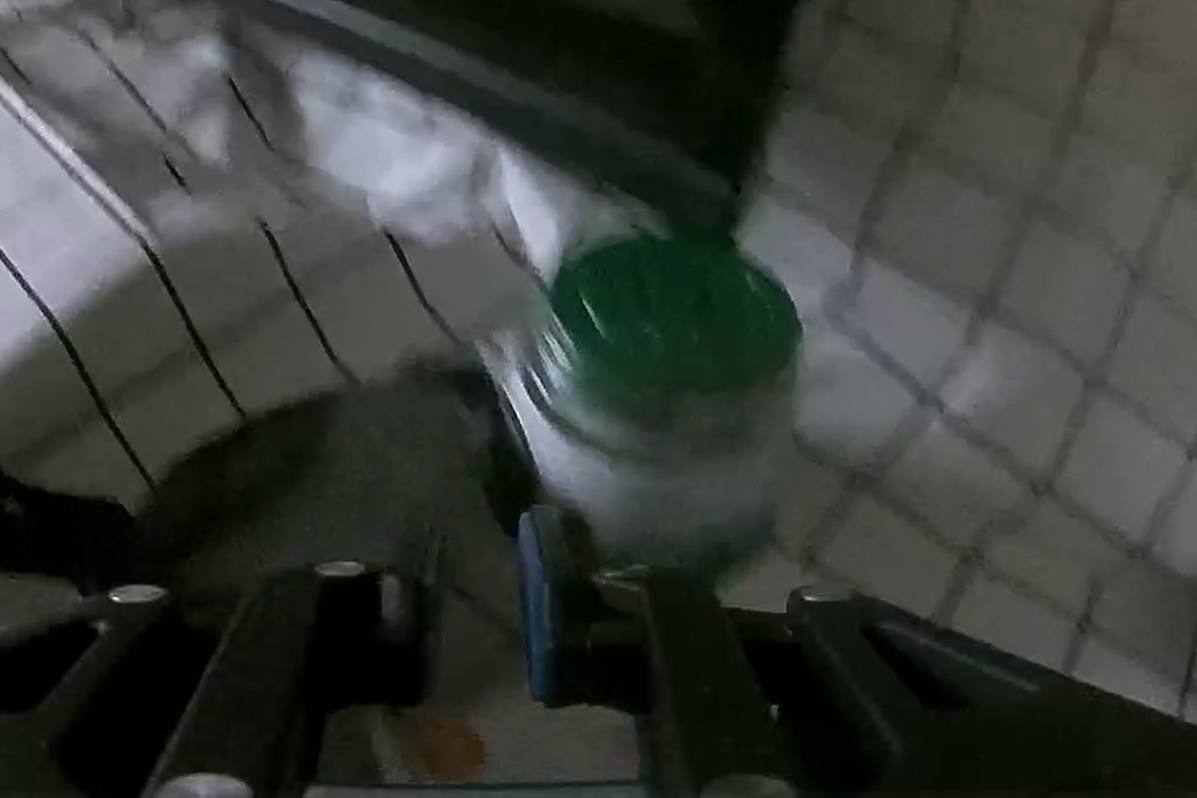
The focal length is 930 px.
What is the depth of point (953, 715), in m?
0.063
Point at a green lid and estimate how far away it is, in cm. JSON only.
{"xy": [653, 319], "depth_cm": 22.0}
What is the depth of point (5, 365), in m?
0.253
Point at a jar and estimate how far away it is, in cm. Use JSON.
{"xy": [653, 381], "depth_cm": 20.9}
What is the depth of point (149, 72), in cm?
40.9
